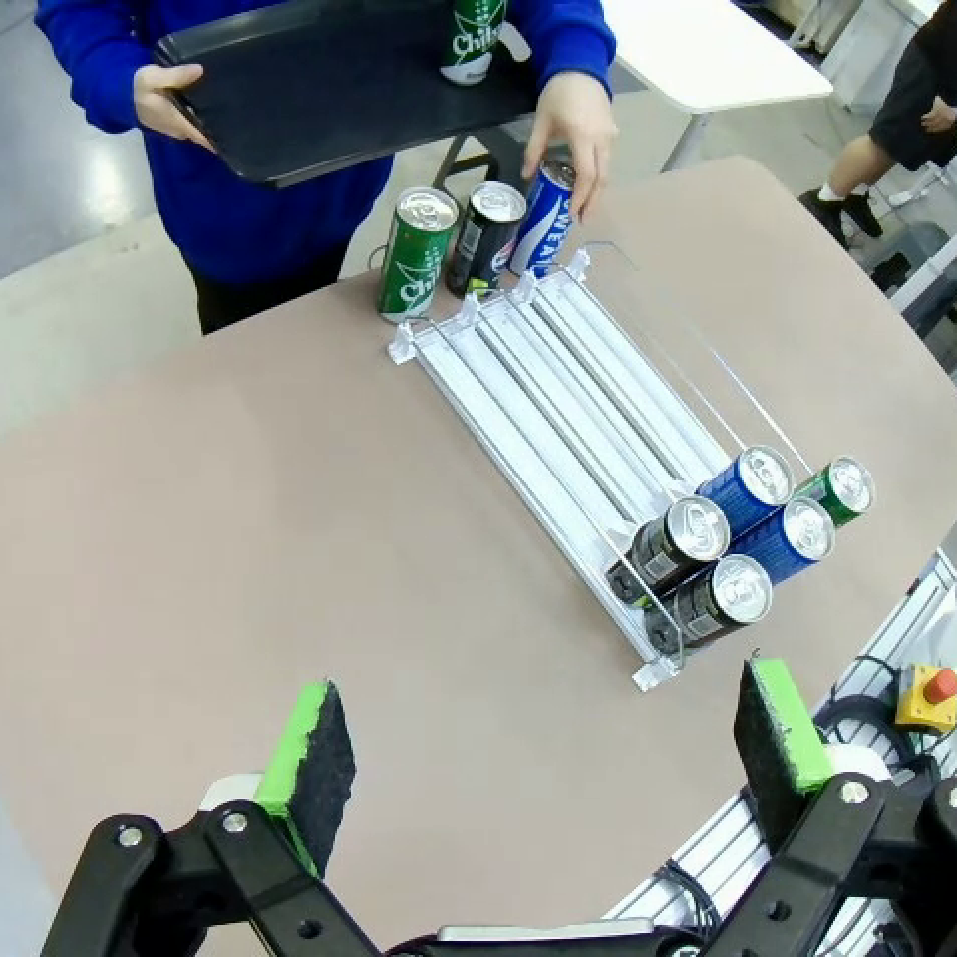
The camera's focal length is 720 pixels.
Q1. Would the blue Pocari Sweat can at (x=788, y=543) survive a crop that discards the right half of the image? Return JSON.
A1. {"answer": "no"}

Q2. If the wrist camera were rolled a half turn about its viewing axis before the shot, which side of the blue Pocari Sweat can at (x=788, y=543) would the green can at (x=423, y=220) appear on, left or right? Return JSON.
A2. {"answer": "right"}

